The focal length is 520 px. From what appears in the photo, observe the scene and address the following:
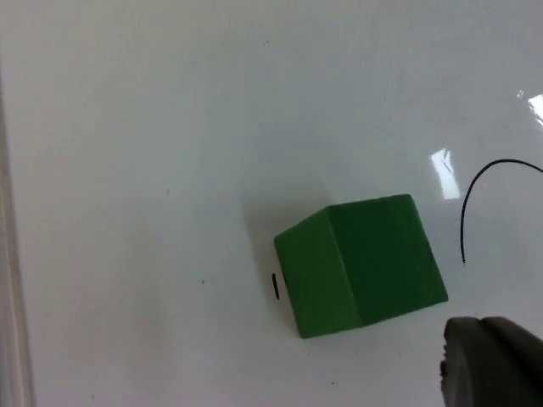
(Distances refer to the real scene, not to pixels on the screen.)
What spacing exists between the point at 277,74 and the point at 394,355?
165 mm

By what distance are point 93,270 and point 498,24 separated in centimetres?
36.6

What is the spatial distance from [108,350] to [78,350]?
0.036 ft

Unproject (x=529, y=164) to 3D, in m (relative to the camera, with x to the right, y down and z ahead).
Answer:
(0.181, -0.034, 0.374)

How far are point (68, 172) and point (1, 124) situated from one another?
0.03 meters

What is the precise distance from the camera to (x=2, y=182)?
0.691 ft

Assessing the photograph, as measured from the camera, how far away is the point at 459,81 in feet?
1.21

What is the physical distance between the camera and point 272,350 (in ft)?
0.78

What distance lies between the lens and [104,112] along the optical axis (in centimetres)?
24.0

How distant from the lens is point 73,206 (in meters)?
0.22

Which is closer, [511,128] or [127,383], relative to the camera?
[127,383]

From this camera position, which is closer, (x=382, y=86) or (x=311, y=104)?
(x=311, y=104)

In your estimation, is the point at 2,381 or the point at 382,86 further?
the point at 382,86

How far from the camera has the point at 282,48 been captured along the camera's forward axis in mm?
303

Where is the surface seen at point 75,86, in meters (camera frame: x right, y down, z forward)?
(-0.091, -0.057, 0.238)

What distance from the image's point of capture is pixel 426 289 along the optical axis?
219 millimetres

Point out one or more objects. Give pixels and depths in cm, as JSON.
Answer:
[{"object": "green cube", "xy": [361, 265], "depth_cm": 21.1}]

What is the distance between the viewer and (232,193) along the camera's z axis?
0.839ft
